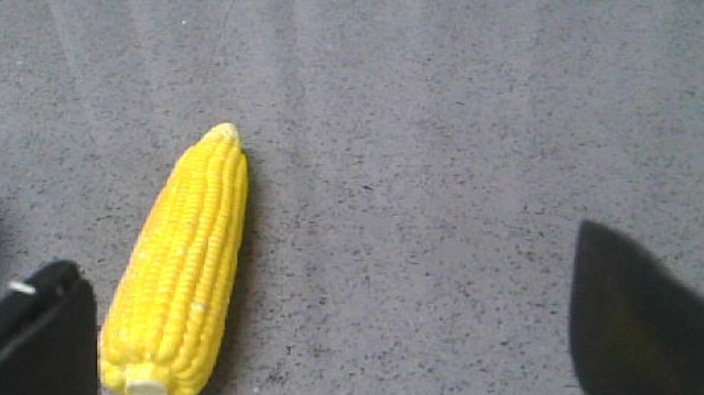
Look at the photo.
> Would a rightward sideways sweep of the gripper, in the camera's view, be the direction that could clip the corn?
no
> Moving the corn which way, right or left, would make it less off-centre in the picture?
right
